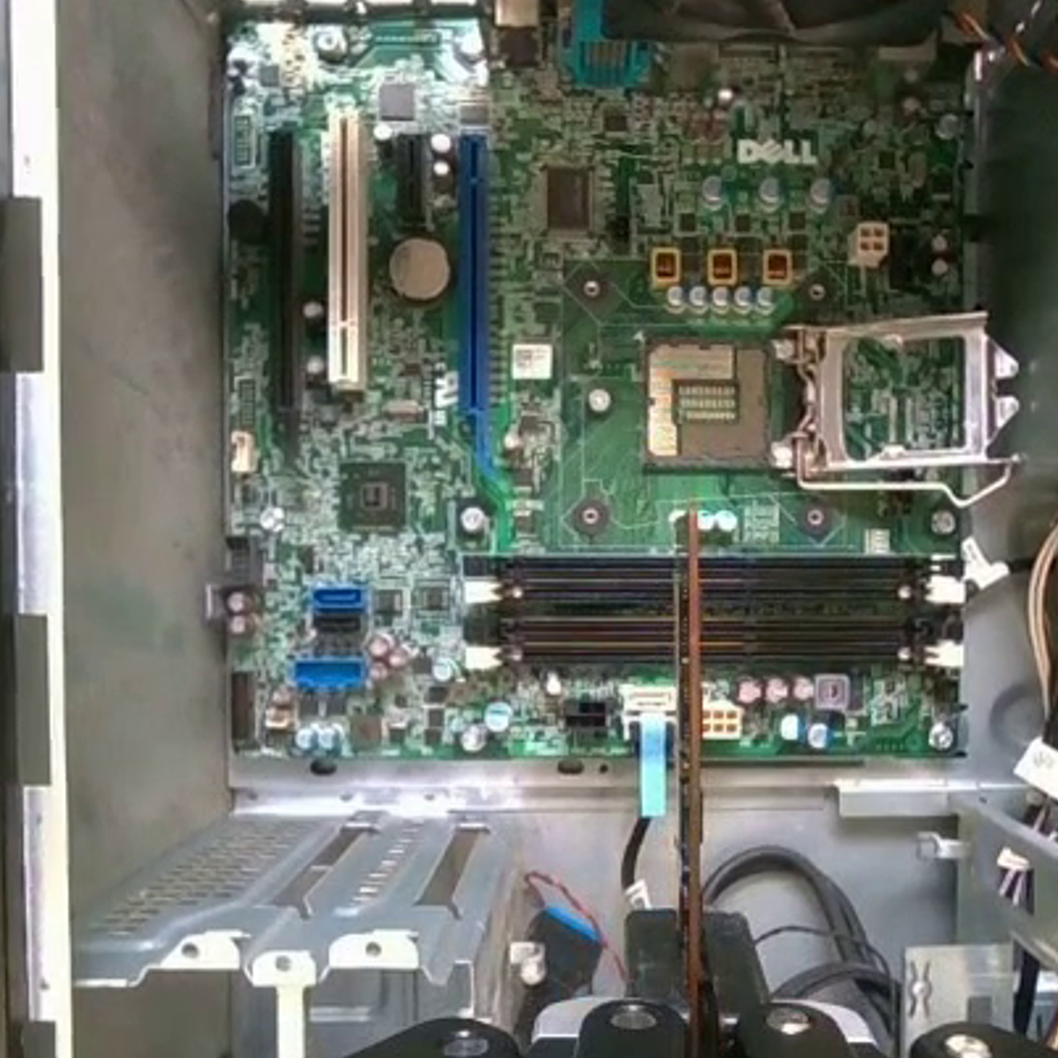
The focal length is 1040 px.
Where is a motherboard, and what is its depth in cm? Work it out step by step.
Pixel: (527, 259)
Endpoints: (587, 754), (595, 41)
Apparent size = √((595 - 587)² + (754 - 41)²) = 713 px
True size ≈ 22.8 cm
Distance = focal length × true size / apparent size = 1040 × 22.8 / 713 = 33.3 cm
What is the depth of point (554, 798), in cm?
36.2
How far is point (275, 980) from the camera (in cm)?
20.7
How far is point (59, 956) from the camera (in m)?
0.196
